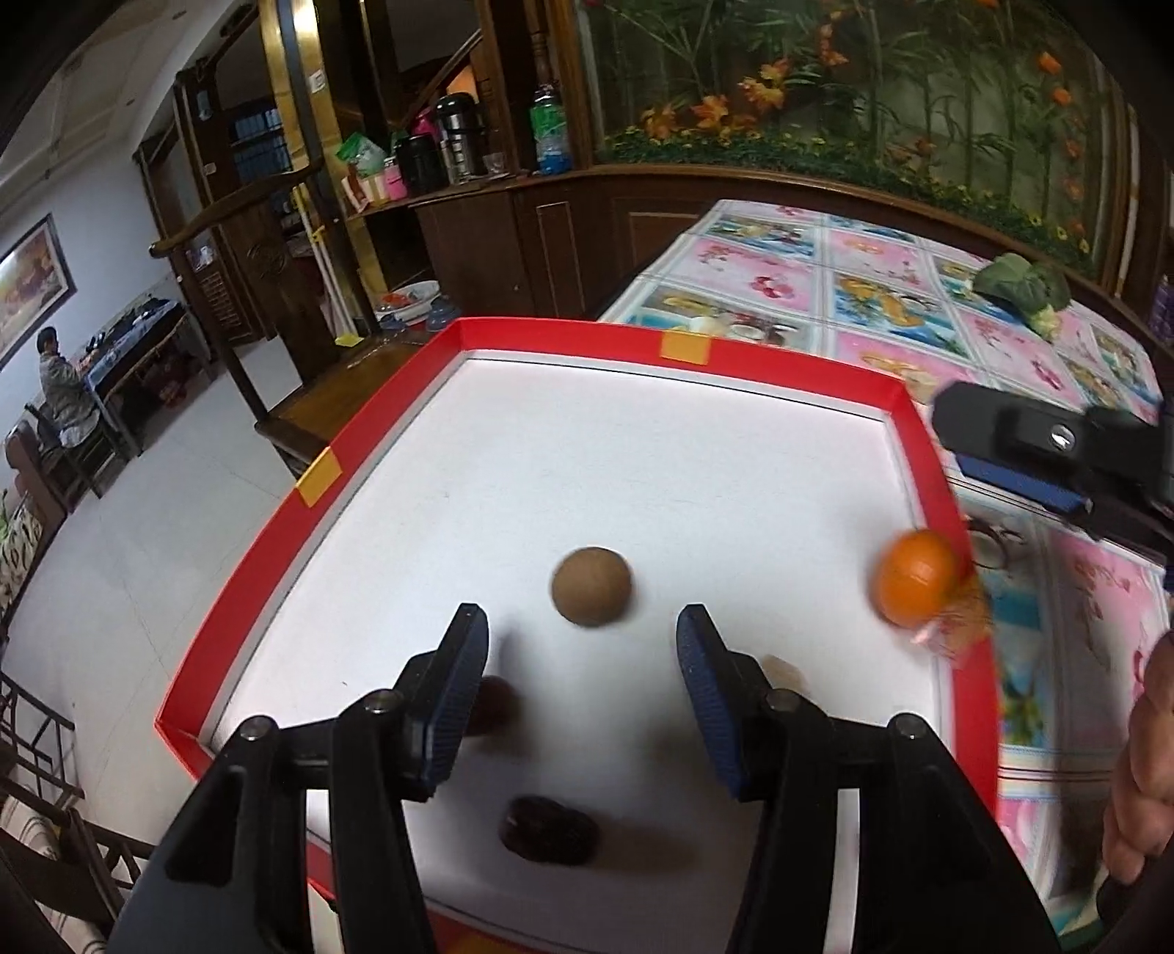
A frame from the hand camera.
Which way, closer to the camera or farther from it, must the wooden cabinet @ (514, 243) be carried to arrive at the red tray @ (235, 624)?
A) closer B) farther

A

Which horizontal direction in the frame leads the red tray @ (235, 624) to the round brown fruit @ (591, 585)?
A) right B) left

A

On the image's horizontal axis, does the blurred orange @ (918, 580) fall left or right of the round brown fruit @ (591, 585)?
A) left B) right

B

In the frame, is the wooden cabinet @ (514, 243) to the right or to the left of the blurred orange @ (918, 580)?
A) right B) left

B

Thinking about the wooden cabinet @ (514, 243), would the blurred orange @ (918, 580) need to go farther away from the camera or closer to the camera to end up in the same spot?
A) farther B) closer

A

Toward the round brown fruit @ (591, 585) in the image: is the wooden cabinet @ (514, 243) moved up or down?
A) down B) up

A

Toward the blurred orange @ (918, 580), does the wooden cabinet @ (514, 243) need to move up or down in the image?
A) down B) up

A

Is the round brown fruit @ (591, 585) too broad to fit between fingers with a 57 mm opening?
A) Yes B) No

B

